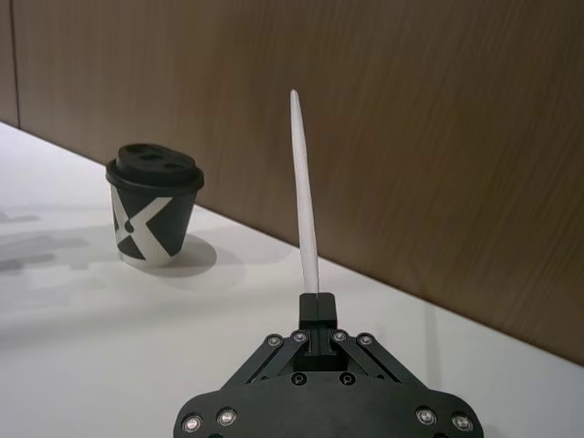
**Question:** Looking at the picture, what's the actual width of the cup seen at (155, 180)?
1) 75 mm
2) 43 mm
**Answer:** 1

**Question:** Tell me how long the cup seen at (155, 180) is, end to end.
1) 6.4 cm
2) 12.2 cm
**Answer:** 2

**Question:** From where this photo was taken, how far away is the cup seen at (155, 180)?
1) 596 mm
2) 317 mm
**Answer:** 2

